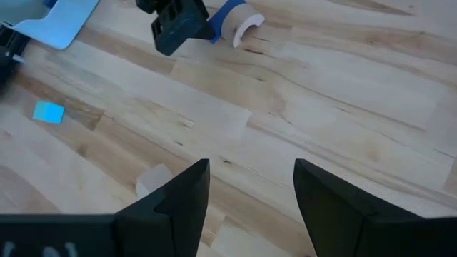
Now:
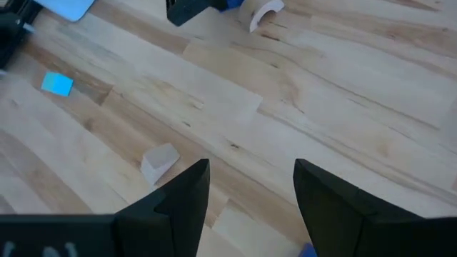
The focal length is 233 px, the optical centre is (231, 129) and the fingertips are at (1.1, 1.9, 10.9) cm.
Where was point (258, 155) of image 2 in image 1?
[251, 170]
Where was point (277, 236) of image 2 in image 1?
[276, 250]
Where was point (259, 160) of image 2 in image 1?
[252, 174]
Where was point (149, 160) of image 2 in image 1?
[143, 183]
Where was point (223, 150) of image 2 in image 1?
[215, 167]
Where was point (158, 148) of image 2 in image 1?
[152, 170]
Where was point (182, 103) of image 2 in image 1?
[172, 123]
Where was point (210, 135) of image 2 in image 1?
[202, 152]
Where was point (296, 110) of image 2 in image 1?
[284, 121]
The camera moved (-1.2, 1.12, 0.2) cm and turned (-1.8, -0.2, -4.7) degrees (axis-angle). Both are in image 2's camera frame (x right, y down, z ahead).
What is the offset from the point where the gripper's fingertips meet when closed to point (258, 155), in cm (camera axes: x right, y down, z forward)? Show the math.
Same point in image 1: (251, 170)
Lens distortion: small
Corrected for the turn = (251, 170) rotated by (1.8, 0.2, 4.7) degrees = (249, 164)
Disparity in x = 249 − 258 = -9 px, too small to triangulate
Depth by eye ≈ 29.1 cm
Right of the camera = (x − centre x) × depth / focal length = (258 − 231) × 29.1 / 233 = 3.4 cm
Down from the camera = (y − centre y) × depth / focal length = (155 − 129) × 29.1 / 233 = 3.2 cm
Offset = (right, down, depth) − fingertips = (3.4, 3.2, 29.1) − (1.1, 1.9, 10.9) = (2.3, 1.3, 18.2) cm
Would the fingertips close on that exact spot? no
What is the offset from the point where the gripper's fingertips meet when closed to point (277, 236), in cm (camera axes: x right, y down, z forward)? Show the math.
Same point in image 1: (276, 250)
Lens distortion: small, but there's too little parallax to triangulate reliably
Depth by eye ≈ 26.4 cm
Right of the camera = (x − centre x) × depth / focal length = (277 − 231) × 26.4 / 233 = 5.2 cm
Down from the camera = (y − centre y) × depth / focal length = (236 − 129) × 26.4 / 233 = 12.1 cm
Offset = (right, down, depth) − fingertips = (5.2, 12.1, 26.4) − (1.1, 1.9, 10.9) = (4.1, 10.2, 15.5) cm
Would the fingertips close on that exact spot? no
